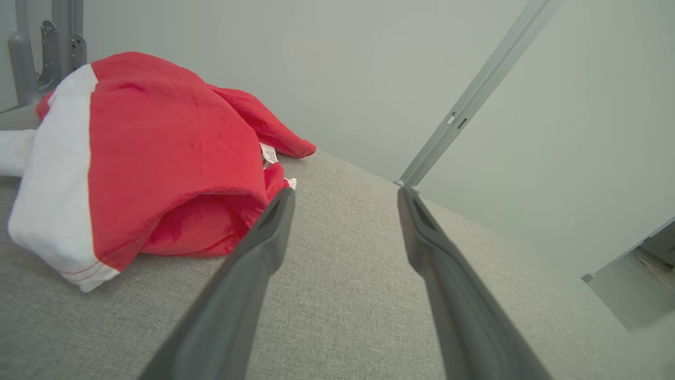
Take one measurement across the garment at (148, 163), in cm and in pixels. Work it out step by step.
Physical size: about 17.2 cm
Edges: (61, 275), (210, 85)
Size in the image = sqrt((210 - 61)^2 + (275 - 85)^2) = 241 px
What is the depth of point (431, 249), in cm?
7.6
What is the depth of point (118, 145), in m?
0.18
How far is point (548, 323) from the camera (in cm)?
35.1
